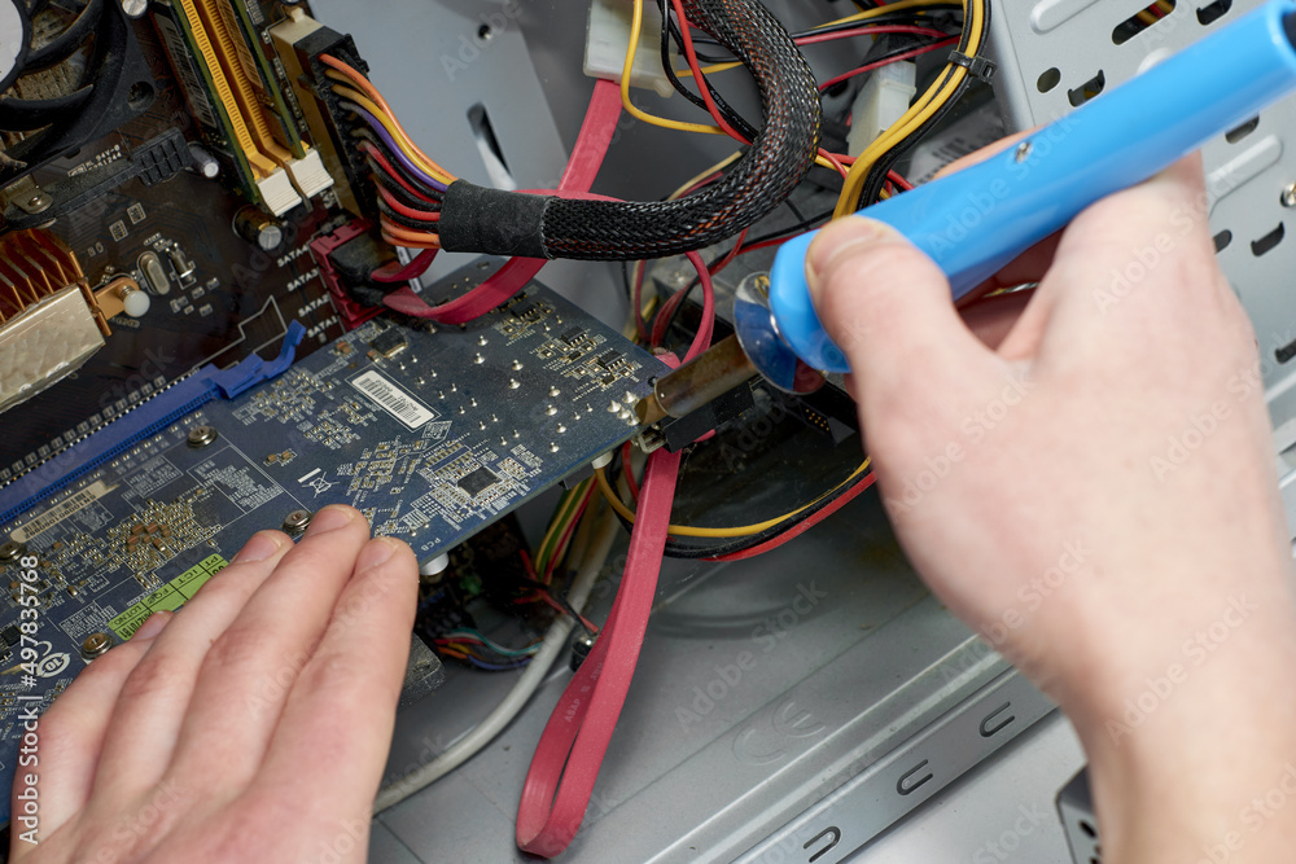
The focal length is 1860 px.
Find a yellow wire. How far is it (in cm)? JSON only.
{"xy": [718, 533], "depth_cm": 43.8}
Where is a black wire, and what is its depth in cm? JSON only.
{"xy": [761, 536], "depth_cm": 43.4}
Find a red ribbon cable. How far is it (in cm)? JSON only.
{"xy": [599, 683], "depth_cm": 41.3}
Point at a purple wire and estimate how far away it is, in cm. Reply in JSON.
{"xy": [397, 148], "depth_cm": 42.7}
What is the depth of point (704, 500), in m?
0.486
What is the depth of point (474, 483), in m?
0.410
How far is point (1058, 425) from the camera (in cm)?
31.2
